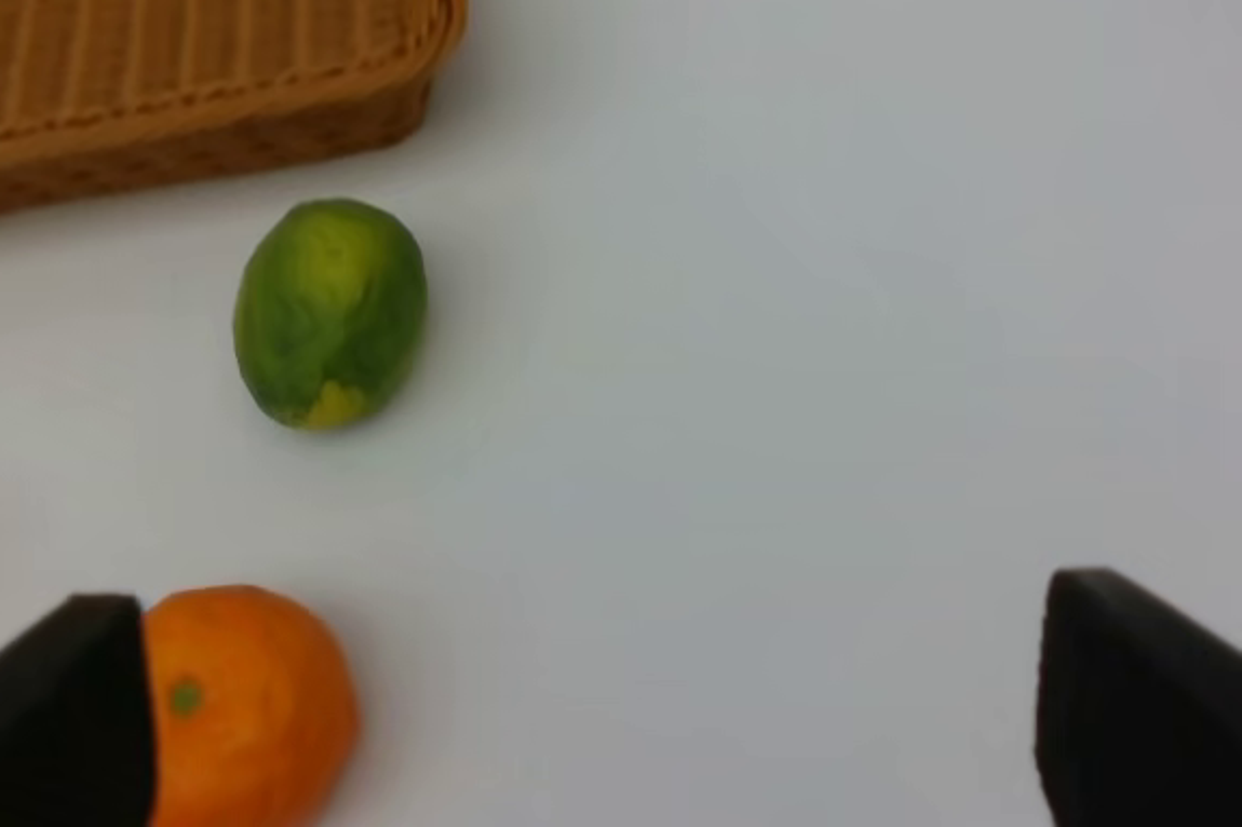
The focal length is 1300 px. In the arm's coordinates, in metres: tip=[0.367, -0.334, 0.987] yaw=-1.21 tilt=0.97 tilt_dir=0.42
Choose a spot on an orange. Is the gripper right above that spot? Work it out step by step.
Orange: at (249, 709)
Where the gripper would land: below the picture
Gap right in the picture ≈ -0.105 m
Gap up in the picture ≈ 0.061 m
Picture right, in the arm's axes = (cos(yaw), sin(yaw)) = (cos(-1.21), sin(-1.21)) = (0.353, -0.936)
Picture up, in the arm's axes = (-sin(yaw), cos(yaw)) = (0.936, 0.353)
Move = gap right × picture right + gap up × picture up = -0.105 × (0.353, -0.936) + 0.061 × (0.936, 0.353) = (0.020, 0.120) m
New position = tip + move = (0.367, -0.334) + (0.020, 0.120) = (0.387, -0.214) m
Length of the move = √(0.020² + 0.120²) = 0.122 m
Lined up (within 0.02 m)? 0.122 ≥ 0.02, so no
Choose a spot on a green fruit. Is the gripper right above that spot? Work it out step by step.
Green fruit: at (331, 314)
Where the gripper would land: below the picture
Gap right in the picture ≈ -0.095 m
Gap up in the picture ≈ 0.188 m
Picture right, in the arm's axes = (cos(yaw), sin(yaw)) = (cos(-1.21), sin(-1.21)) = (0.353, -0.936)
Picture up, in the arm's axes = (-sin(yaw), cos(yaw)) = (0.936, 0.353)
Move = gap right × picture right + gap up × picture up = -0.095 × (0.353, -0.936) + 0.188 × (0.936, 0.353) = (0.142, 0.155) m
New position = tip + move = (0.367, -0.334) + (0.142, 0.155) = (0.509, -0.179) m
Length of the move = √(0.142² + 0.155²) = 0.210 m
Lined up (within 0.02 m)? 0.210 ≥ 0.02, so no
